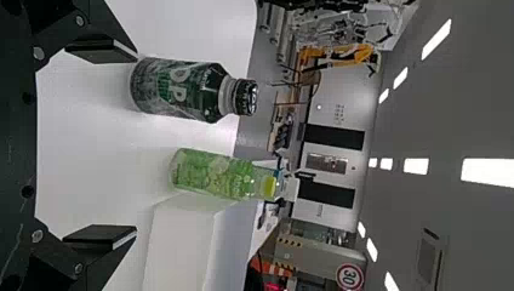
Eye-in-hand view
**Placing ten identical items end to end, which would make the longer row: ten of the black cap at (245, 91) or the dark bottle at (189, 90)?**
The dark bottle

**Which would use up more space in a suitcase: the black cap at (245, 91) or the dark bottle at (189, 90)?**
The dark bottle

